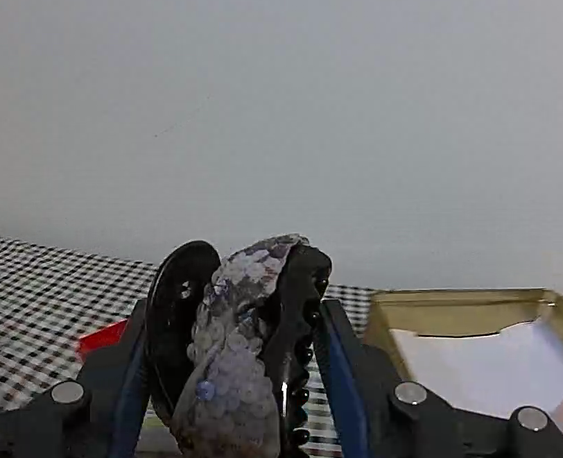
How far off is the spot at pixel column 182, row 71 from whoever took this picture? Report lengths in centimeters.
roughly 43.4 cm
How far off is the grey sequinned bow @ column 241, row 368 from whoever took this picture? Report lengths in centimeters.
roughly 9.3 cm
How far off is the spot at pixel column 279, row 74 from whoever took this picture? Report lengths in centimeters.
roughly 42.7 cm
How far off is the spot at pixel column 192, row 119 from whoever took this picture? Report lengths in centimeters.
roughly 45.1 cm
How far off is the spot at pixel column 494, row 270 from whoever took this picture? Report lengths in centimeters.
roughly 47.2 cm
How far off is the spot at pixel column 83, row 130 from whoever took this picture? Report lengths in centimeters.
roughly 46.6 cm
